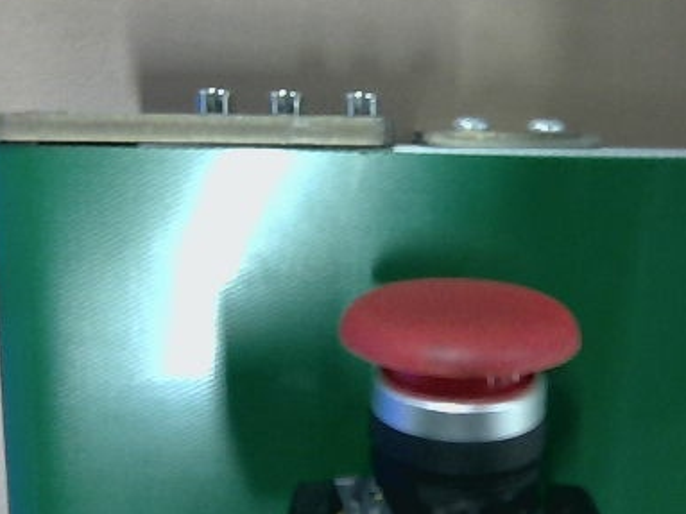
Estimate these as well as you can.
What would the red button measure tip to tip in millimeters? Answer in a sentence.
The true length of the red button, not its pixel size, is 39 mm.

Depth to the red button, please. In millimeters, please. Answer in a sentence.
Along the camera's viewing axis, the red button is 129 mm out.

